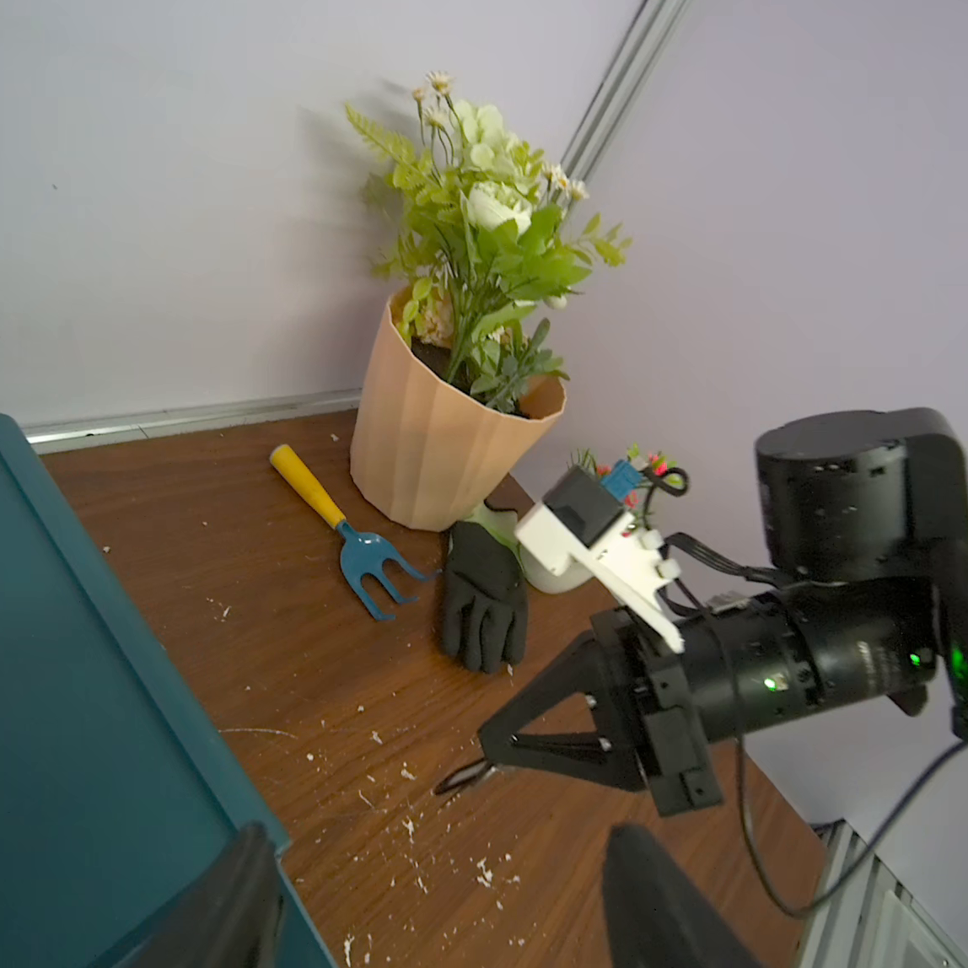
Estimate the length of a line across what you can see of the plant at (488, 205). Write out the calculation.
True size ≈ 14.6 cm
Opposite edges: (411, 288), (541, 150)
Size in the image = √((541 - 411)² + (288 - 150)²) = 190 px
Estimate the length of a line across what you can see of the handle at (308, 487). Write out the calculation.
True size ≈ 9.7 cm
Opposite edges: (274, 449), (340, 522)
Size in the image = √((340 - 274)² + (522 - 449)²) = 98 px
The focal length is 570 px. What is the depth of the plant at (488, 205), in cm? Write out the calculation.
Distance = focal length · true size / size in the image = 570 · 14.6 / 190 = 43.8 cm
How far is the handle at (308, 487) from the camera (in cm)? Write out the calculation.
Distance = focal length · true size / size in the image = 570 · 9.7 / 98 = 56.4 cm
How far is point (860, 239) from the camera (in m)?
0.508
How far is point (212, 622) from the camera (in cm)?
45.5
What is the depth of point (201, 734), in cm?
19.3
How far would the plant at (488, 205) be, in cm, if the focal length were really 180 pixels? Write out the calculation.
Distance = focal length · true size / size in the image = 180 · 14.6 / 190 = 13.8 cm
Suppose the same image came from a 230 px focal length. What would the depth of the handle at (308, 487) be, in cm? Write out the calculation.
Distance = focal length · true size / size in the image = 230 · 9.7 / 98 = 22.8 cm
